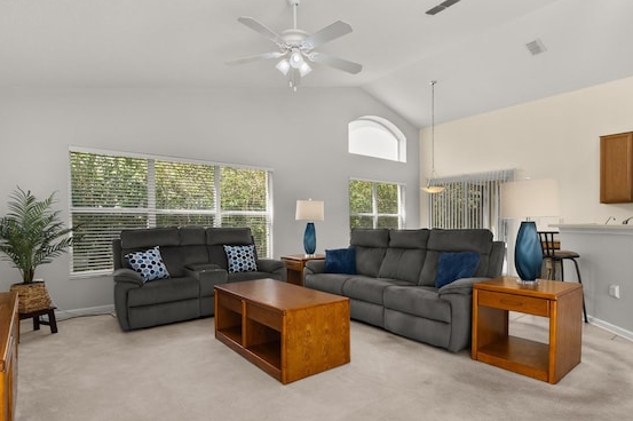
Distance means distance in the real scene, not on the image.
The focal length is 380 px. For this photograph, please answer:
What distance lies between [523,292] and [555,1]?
12.2 feet

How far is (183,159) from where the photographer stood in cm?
520

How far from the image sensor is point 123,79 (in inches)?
174

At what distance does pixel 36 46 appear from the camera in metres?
3.28

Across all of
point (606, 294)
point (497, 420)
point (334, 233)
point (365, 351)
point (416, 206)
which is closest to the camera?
point (497, 420)

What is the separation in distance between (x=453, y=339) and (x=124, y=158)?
423 centimetres

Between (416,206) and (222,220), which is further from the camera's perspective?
(416,206)

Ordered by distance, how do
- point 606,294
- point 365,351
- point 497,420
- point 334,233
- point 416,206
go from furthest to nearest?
point 416,206 > point 334,233 > point 606,294 > point 365,351 > point 497,420

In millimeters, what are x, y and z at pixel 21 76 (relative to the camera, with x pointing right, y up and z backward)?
(-2910, 1323, -3810)

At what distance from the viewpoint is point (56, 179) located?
14.1 ft

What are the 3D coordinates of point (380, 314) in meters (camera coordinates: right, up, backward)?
(0.61, -0.99, -3.64)

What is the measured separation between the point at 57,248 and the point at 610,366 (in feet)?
16.6

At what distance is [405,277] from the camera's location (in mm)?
4066

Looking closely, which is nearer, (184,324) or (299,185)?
(184,324)

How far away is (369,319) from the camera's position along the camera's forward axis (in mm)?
3762

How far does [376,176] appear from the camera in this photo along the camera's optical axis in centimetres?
750

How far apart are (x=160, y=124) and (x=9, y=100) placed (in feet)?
5.04

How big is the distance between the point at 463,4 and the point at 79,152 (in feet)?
14.9

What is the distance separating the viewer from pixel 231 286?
3475mm

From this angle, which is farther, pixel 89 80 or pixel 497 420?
pixel 89 80

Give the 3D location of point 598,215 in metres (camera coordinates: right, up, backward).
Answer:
(4.19, -0.08, -5.72)

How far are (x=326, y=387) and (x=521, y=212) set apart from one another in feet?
6.12

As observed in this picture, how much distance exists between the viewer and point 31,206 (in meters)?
4.00
